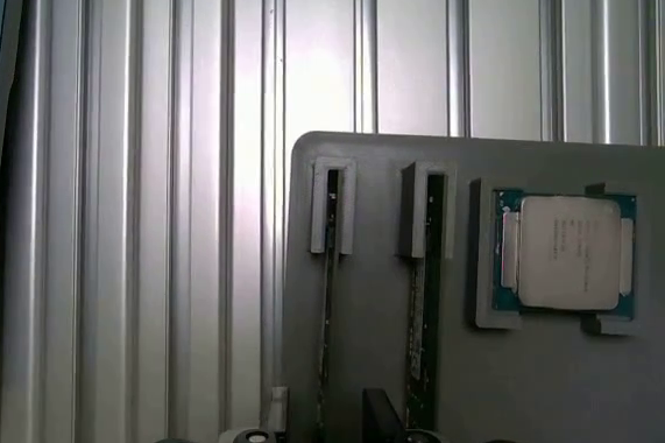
> With the gripper opened to 4 inches, will the square silver processor at (566,253) fit between the fingers? True or false?
True.
> Let me check the distance from the ram at (327,317) to the square silver processor at (566,253).
About 4 inches.
